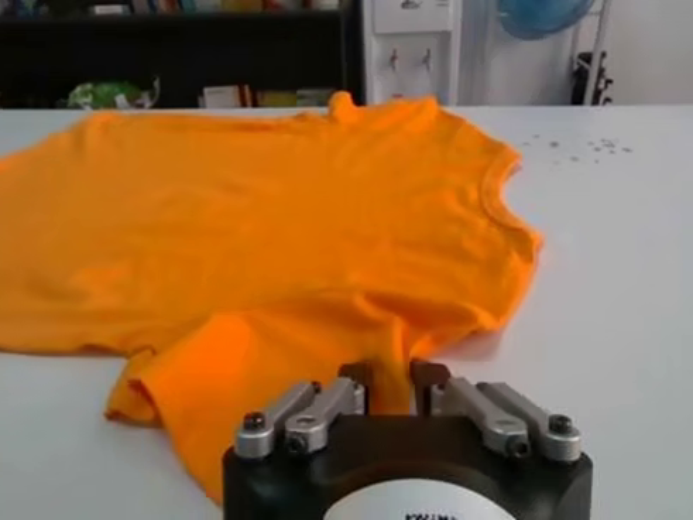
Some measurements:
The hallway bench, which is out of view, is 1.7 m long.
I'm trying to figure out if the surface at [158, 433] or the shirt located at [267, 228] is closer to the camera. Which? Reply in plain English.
In this photo, of the surface at [158, 433] and the shirt located at [267, 228], the one closer to the camera is the surface at [158, 433].
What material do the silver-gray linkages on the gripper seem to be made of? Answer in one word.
Metal
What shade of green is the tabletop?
It's white, not green.
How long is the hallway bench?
1.7 m
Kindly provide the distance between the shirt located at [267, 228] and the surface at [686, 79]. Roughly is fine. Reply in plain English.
The Euclidean distance from the shirt located at [267, 228] to the surface at [686, 79] measures 196 cm.
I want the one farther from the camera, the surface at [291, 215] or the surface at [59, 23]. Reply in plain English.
Out of the surface at [291, 215] and the surface at [59, 23], the one further from the camera is the surface at [59, 23].
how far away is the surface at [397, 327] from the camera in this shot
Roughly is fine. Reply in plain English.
The picture puts the surface at [397, 327] at a depth of 26 cm.
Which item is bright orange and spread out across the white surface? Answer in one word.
Shirt
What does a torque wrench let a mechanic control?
It lets a mechanic control how much turning force is applied when tightening a bolt or nut.
